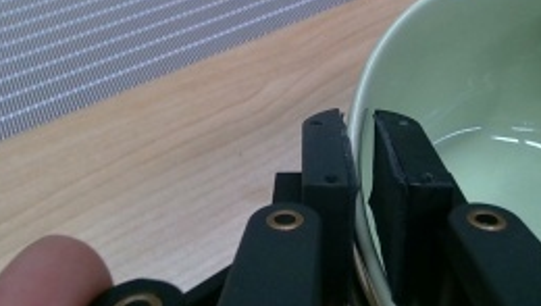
the spot at column 80, row 15 depth estimate: 0.271 m
closer to camera (the spot at column 469, row 1 vs the spot at column 346, row 157): the spot at column 346, row 157
the spot at column 358, row 3 camera depth: 0.270 m
further back: the spot at column 53, row 217 or the spot at column 371, row 7: the spot at column 371, row 7
